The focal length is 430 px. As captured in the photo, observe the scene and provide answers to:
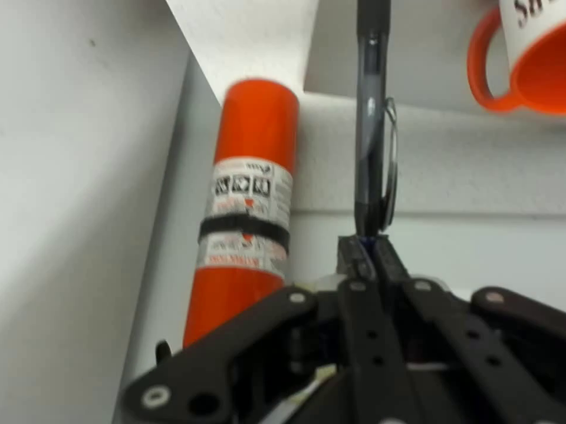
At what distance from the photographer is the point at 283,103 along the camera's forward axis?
44.1 centimetres

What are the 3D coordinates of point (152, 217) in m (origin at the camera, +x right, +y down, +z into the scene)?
(-0.145, 0.006, 0.483)

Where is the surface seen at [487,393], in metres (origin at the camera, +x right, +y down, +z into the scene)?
(0.037, 0.033, 0.078)

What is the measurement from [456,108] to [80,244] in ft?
1.209

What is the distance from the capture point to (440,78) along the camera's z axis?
379 mm

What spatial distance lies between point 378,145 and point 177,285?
36.6 centimetres

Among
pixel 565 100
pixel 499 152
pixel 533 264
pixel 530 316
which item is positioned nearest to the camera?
pixel 530 316

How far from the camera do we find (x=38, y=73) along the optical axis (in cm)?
32.6

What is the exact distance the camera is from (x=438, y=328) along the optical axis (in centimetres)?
10.1

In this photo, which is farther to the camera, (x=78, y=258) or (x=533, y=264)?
(x=533, y=264)

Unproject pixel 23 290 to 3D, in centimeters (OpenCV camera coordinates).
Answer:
(-19.8, 6.0, 33.1)

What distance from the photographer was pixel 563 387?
10.3 cm

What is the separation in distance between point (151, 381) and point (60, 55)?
335 mm

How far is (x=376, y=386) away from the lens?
8.0cm

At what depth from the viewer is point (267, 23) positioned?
37.3 centimetres

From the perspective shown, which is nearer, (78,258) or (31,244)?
(31,244)

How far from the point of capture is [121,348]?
45.9cm

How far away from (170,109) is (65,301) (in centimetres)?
24.7

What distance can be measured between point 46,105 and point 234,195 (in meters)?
0.163

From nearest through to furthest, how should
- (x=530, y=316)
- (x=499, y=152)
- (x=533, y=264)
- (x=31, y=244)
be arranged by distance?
(x=530, y=316)
(x=31, y=244)
(x=533, y=264)
(x=499, y=152)

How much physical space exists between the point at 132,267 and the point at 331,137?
26.2 centimetres

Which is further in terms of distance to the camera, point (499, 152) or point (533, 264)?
point (499, 152)

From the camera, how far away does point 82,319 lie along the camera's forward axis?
39.7 centimetres
